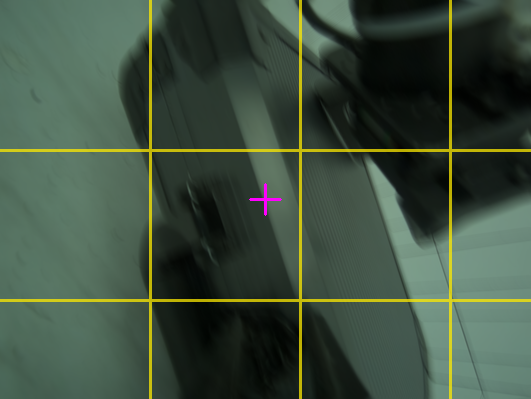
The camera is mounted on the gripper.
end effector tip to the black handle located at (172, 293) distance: 2.4 in
